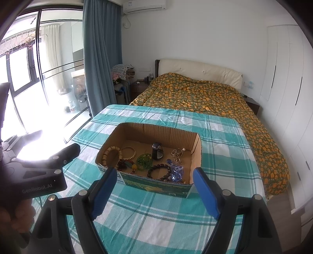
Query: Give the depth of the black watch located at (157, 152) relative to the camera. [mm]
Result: 414
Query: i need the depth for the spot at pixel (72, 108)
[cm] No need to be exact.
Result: 239
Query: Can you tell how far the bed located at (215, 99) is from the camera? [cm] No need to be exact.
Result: 161
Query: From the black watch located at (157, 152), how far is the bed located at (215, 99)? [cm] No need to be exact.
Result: 163
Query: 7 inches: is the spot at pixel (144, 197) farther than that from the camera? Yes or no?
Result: yes
